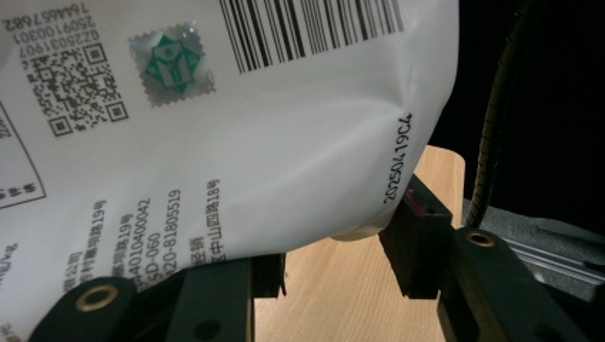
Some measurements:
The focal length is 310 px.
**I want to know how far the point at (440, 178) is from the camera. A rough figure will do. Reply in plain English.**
Depth: 33 centimeters.

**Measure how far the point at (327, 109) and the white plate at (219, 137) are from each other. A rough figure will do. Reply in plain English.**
I don't see a white plate.

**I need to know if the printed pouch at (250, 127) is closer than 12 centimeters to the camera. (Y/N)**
Y

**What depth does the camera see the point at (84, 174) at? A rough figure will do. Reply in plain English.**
Estimated at 7 centimeters.

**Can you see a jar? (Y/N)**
N

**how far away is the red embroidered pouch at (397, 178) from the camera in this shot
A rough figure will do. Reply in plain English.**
I'd need a view that shows the red embroidered pouch, and this one doesn't.

